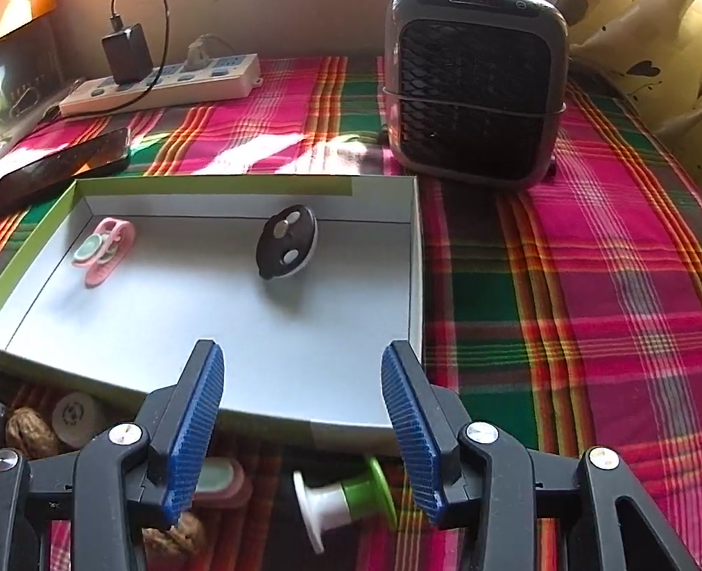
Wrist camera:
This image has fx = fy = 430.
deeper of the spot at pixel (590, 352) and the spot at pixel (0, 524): spot at pixel (590, 352)
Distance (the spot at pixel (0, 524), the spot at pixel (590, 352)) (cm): 23.7
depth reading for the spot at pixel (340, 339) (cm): 20.9
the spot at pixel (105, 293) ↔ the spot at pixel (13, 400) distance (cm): 9.0
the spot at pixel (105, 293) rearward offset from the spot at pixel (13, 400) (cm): 5.0
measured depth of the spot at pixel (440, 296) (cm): 22.7
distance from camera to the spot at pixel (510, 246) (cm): 24.9
